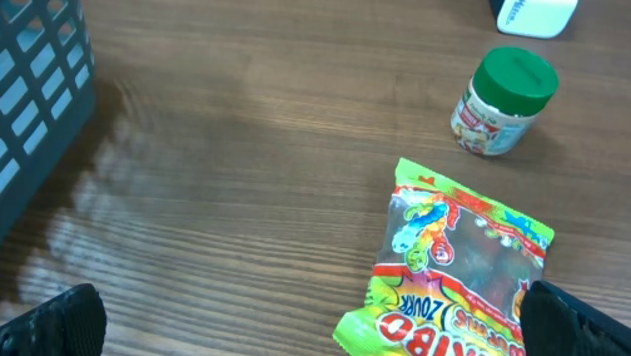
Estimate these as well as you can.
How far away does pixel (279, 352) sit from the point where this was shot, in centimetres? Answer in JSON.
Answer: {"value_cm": 27.9}
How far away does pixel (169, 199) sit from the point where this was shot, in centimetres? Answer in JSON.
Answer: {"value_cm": 33.6}
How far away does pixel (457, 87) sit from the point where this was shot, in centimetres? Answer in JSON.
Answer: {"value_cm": 45.1}
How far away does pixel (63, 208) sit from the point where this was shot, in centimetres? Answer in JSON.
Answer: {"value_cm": 32.2}
